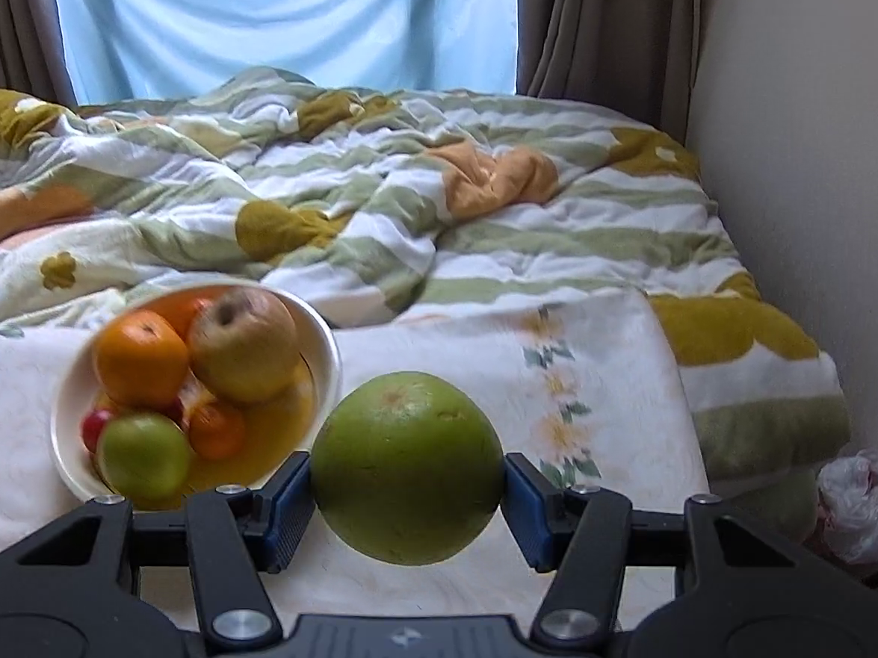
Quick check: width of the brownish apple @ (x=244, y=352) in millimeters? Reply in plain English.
A gripper closing on the brownish apple @ (x=244, y=352) needs an opening of about 64 millimeters.
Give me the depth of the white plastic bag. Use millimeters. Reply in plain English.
The distance from the camera to the white plastic bag comes out to 523 millimeters.
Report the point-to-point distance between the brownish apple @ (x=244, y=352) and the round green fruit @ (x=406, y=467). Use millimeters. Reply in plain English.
The 3D distance between the brownish apple @ (x=244, y=352) and the round green fruit @ (x=406, y=467) comes to 213 millimeters.
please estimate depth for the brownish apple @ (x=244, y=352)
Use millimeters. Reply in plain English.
From the look of it, the brownish apple @ (x=244, y=352) is 308 millimeters from the camera.
